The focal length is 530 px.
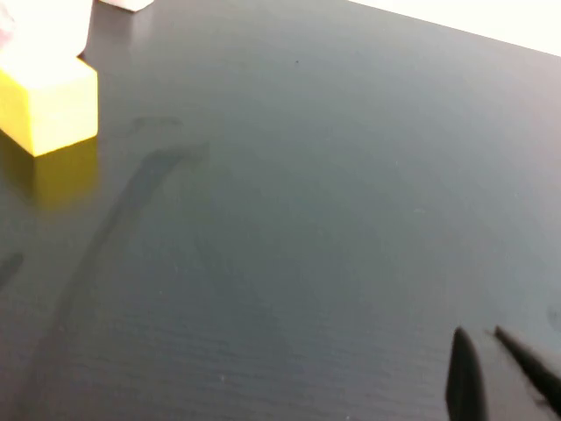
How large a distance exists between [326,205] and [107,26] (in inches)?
6.75

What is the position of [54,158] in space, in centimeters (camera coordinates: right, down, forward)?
(-8.6, -2.3, 21.0)

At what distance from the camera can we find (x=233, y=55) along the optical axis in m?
0.31

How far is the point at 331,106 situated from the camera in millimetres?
293

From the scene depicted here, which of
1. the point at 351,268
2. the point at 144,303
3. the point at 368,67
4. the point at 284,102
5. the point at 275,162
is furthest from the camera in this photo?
the point at 368,67

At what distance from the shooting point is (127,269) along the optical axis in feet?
0.58

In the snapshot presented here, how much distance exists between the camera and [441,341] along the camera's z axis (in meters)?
0.19

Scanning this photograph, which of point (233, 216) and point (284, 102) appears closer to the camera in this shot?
point (233, 216)

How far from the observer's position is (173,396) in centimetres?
15.0

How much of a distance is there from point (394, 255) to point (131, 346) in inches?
4.33

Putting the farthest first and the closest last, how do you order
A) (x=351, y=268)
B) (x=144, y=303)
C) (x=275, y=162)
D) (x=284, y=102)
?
(x=284, y=102)
(x=275, y=162)
(x=351, y=268)
(x=144, y=303)

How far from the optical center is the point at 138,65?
278 millimetres

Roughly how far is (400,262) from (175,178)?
0.10m

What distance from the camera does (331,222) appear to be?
0.725 ft

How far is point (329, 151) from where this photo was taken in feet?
0.85

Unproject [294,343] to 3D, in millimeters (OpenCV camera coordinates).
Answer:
(7, 41, 173)

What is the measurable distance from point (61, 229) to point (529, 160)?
0.25m

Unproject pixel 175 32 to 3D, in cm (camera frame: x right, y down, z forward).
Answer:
(-5.8, -11.0, 31.7)

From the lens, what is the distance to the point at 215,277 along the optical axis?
0.606 feet

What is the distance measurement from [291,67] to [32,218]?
7.27 inches

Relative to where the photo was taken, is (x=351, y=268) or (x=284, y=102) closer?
(x=351, y=268)

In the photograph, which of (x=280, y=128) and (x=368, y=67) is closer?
(x=280, y=128)

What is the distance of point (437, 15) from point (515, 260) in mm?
267
